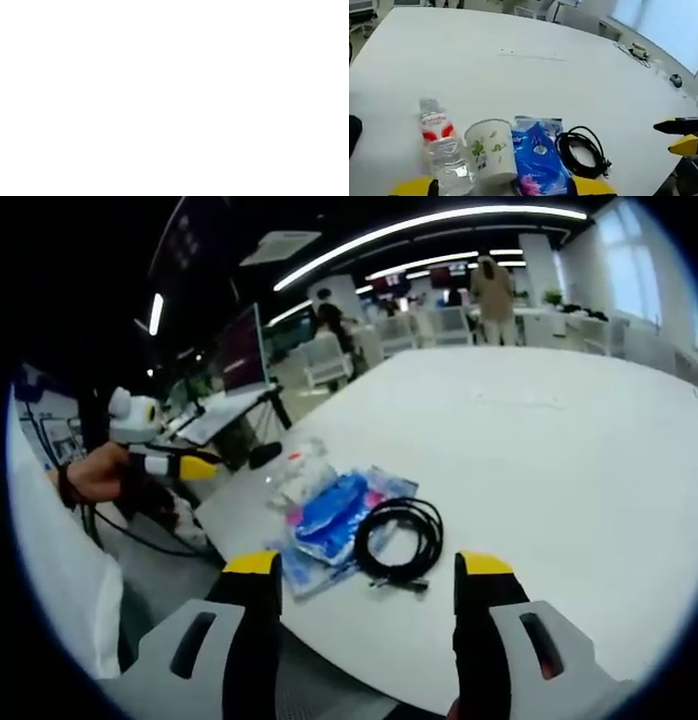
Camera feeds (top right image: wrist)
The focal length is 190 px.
10 centimetres of clearance, enough for the white paper cup at x=492, y=149? (Y/N) Y.
What is the longest measurement of the white paper cup at x=492, y=149? (in centimeters) Use a full sentence. The true length of the white paper cup at x=492, y=149, not its pixel size, is 8.8 centimetres.
